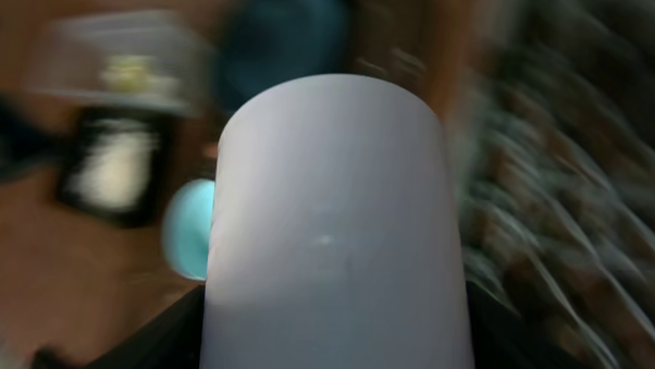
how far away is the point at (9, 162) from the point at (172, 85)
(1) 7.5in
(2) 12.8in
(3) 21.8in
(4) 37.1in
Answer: 2
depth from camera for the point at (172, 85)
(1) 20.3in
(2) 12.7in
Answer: 1
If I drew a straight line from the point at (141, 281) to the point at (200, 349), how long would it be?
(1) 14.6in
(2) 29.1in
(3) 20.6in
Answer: 3
